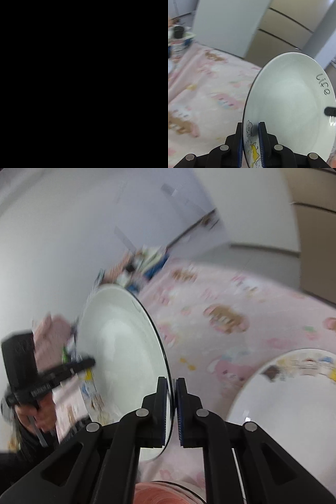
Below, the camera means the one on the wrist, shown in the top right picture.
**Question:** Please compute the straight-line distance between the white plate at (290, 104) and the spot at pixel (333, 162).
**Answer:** Straight-line distance, the white plate at (290, 104) to the spot at pixel (333, 162): 23.1 cm.

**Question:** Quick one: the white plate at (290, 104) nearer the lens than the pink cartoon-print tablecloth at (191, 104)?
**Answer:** Yes

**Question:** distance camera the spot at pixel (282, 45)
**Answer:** The spot at pixel (282, 45) appears at a camera distance of 113.8 cm.

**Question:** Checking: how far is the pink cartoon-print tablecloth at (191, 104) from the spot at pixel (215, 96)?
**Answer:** The direct distance between the pink cartoon-print tablecloth at (191, 104) and the spot at pixel (215, 96) works out to 6.3 cm.

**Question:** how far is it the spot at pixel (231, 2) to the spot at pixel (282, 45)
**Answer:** The actual distance between the spot at pixel (231, 2) and the spot at pixel (282, 45) is close to 95.5 cm.

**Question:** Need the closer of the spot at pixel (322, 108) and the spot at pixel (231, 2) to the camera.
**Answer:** The spot at pixel (322, 108) and the spot at pixel (231, 2) differ in depth, and the closer of them is the spot at pixel (322, 108).

